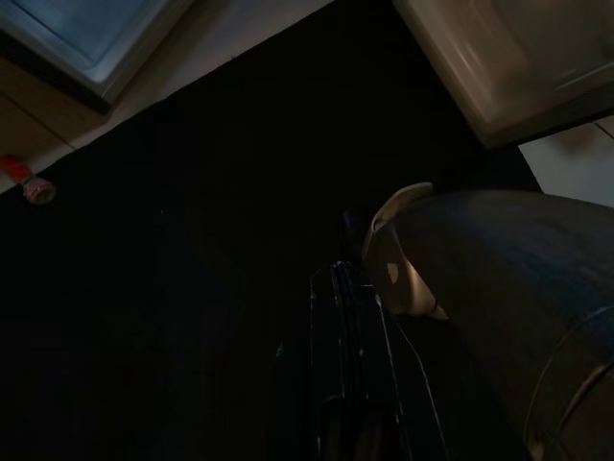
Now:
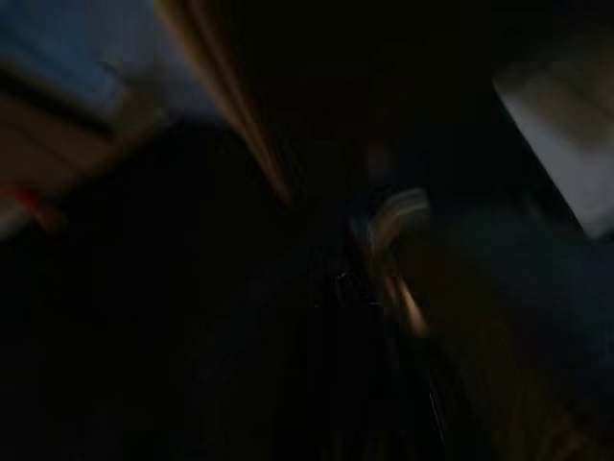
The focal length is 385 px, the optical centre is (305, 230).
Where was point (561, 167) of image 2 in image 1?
[550, 180]
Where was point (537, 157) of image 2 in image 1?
[528, 169]
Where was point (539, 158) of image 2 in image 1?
[530, 171]
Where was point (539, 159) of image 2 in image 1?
[530, 172]
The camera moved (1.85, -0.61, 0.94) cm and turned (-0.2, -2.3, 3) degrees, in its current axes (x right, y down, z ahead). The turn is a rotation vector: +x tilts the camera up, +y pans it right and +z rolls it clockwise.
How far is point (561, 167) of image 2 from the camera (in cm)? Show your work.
In image 1: (550, 180)
Lens distortion: small
With the camera's turn undone = (550, 180) rotated by (0.2, 2.3, -3) degrees = (569, 164)
Parallax in x = 569 − 561 = 8 px, too small to triangulate
Estimated depth ≈ 62.5 cm
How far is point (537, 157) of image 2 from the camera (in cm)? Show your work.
In image 1: (528, 169)
Lens distortion: small
With the camera's turn undone = (528, 169) rotated by (0.2, 2.3, -3) degrees = (546, 154)
Parallax in x = 546 − 537 = 9 px, too small to triangulate
Estimated depth ≈ 62.4 cm
